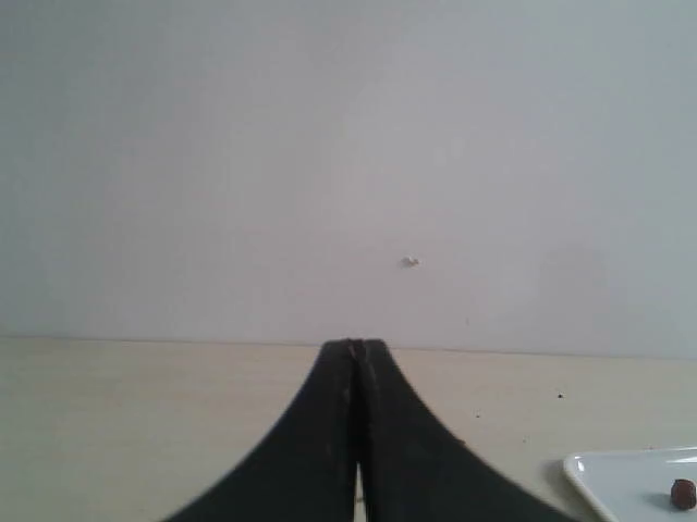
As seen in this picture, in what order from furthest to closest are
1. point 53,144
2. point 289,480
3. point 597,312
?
point 597,312, point 53,144, point 289,480

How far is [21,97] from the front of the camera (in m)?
0.588

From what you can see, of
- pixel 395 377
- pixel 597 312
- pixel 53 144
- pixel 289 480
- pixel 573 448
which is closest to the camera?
pixel 289 480

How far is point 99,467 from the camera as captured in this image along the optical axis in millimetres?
455

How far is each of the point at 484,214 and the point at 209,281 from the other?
35.2cm

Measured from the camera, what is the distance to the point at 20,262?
64.1cm

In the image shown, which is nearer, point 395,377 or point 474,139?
point 395,377

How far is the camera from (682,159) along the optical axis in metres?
0.668

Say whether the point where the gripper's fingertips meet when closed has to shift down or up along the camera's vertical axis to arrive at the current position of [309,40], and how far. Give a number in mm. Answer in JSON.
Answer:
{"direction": "up", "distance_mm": 247}

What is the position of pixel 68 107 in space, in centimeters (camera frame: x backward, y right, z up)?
(-59.4, -30.6, 14.2)

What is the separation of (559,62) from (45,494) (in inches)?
25.81

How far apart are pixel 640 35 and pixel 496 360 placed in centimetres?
42.7

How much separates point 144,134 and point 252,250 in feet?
0.594

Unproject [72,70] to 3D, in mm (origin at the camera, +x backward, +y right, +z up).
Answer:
(-583, -295, 180)

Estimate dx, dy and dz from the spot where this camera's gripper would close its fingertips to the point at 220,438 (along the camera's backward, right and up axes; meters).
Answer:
(-0.383, -0.119, -0.157)

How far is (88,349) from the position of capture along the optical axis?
0.654 meters

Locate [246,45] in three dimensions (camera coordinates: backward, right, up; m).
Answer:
(-0.588, -0.109, 0.209)

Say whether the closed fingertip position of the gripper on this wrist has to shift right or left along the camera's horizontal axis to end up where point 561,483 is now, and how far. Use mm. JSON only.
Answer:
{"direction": "right", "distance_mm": 188}

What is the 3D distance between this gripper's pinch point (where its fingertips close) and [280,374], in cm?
52.8

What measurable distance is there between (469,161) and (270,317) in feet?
1.038

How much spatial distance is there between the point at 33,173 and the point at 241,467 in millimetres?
648

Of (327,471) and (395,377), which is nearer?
(327,471)

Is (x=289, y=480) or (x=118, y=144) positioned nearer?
(x=289, y=480)

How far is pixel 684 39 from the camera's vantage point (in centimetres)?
62.5

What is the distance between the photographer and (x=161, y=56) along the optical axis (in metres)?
0.585

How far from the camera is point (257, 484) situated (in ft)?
0.217

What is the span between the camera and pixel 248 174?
631mm
